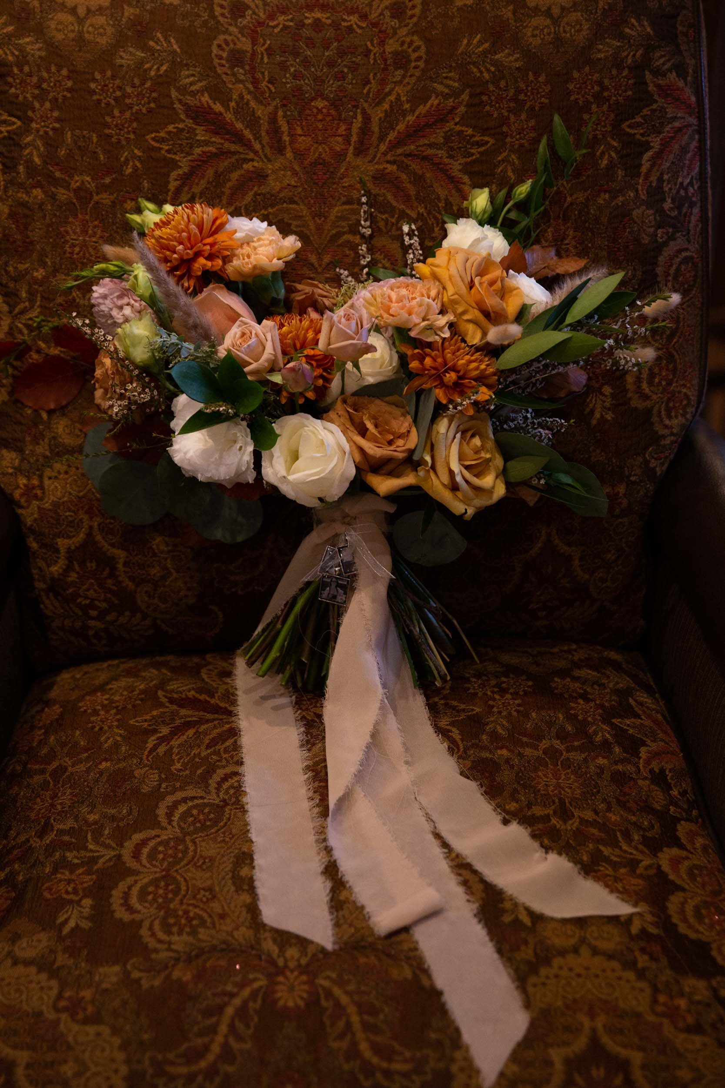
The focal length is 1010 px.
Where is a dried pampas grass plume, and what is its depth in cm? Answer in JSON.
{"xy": [175, 298], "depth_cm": 67.5}
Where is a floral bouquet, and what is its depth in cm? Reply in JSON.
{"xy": [347, 388], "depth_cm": 71.3}
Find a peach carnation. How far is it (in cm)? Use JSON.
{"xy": [409, 307], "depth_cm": 66.8}
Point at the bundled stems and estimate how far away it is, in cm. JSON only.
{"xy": [321, 626], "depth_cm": 78.4}
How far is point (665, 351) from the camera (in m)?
0.800
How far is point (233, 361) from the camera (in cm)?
64.9
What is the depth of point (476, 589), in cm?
82.8
